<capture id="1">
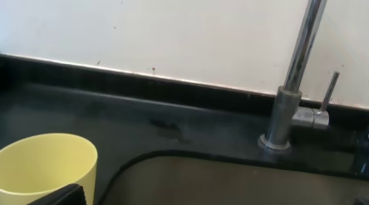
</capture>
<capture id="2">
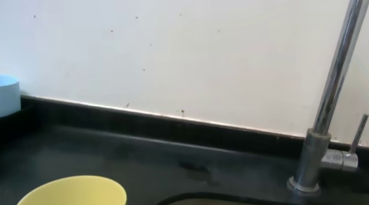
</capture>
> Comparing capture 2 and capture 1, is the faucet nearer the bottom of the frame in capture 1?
no
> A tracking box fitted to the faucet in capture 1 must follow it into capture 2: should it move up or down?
down
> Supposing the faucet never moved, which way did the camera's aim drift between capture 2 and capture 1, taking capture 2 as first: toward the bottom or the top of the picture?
the bottom
